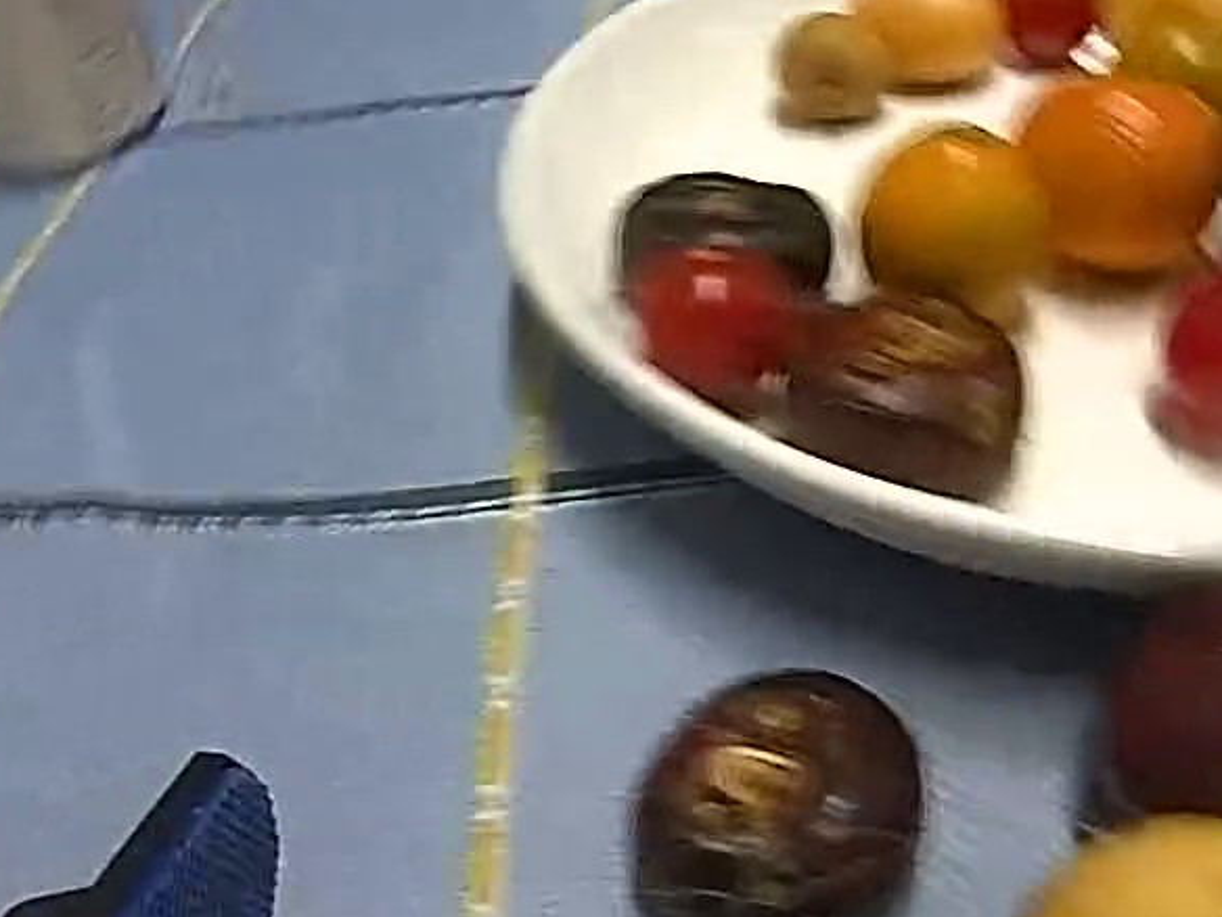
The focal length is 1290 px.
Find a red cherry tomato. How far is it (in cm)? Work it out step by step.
Pixel: (712, 312)
Opposite edges: (640, 268), (789, 361)
Size in pixels = √((789 - 640)² + (361 - 268)²) = 176 px
True size ≈ 3.1 cm
Depth = focal length × true size / size in pixels = 1290 × 3.1 / 176 = 22.7 cm
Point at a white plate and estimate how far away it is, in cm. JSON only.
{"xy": [666, 86], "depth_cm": 31.0}
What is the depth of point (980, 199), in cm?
23.1
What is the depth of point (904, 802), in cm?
16.2
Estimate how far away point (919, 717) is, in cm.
19.5
